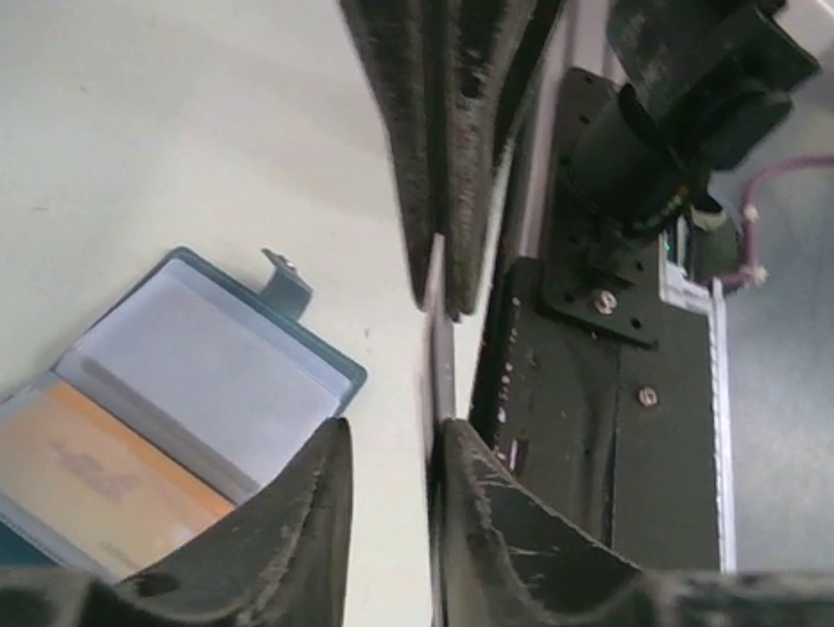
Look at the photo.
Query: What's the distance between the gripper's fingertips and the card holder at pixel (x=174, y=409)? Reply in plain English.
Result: Right now, the card holder at pixel (x=174, y=409) is 0.176 metres from the gripper tips.
